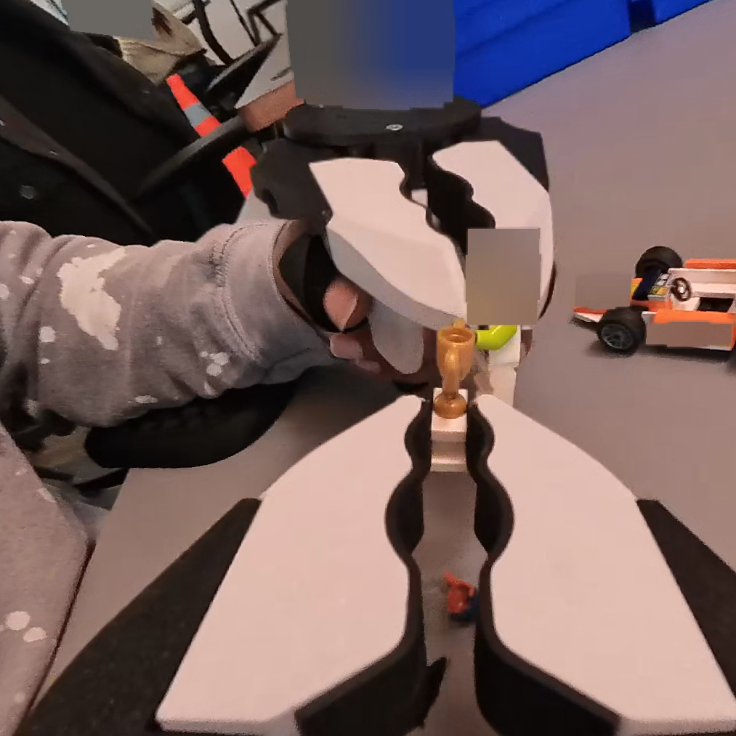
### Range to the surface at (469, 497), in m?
0.240

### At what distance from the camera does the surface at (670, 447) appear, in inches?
8.2

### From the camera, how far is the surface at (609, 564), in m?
0.076

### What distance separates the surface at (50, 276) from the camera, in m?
0.391

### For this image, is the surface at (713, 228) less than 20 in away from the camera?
yep

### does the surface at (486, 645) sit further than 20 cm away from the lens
nope

